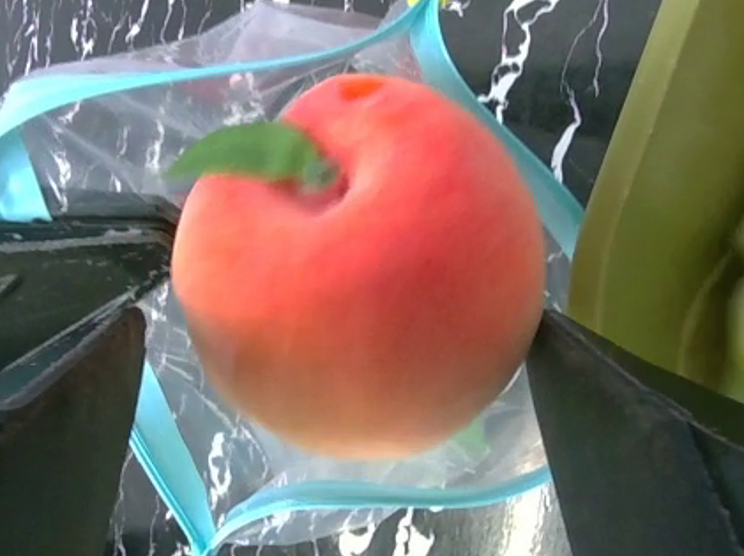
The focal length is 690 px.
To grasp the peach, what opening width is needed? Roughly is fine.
approx. 0.06 m
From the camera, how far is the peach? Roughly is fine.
approx. 0.11 m
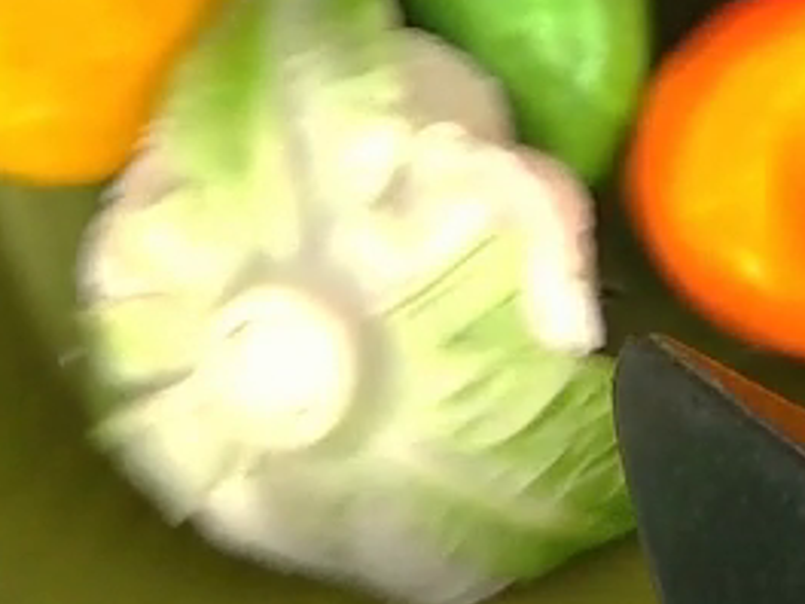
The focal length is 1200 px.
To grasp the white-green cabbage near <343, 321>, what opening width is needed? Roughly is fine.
approx. 0.11 m
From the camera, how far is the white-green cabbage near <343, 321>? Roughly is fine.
approx. 0.22 m
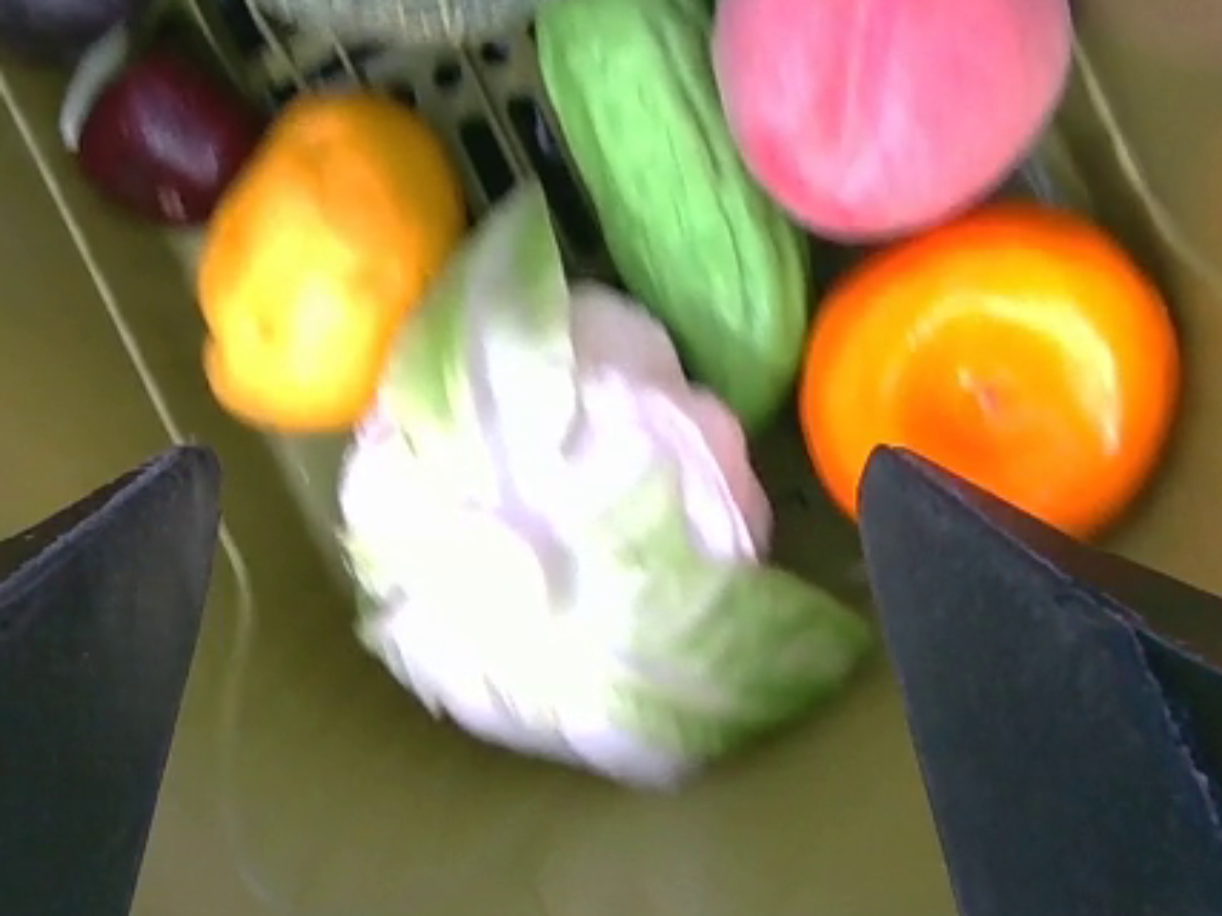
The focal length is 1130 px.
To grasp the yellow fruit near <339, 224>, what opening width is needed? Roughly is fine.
approx. 0.06 m
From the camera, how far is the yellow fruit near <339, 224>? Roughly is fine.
approx. 0.27 m
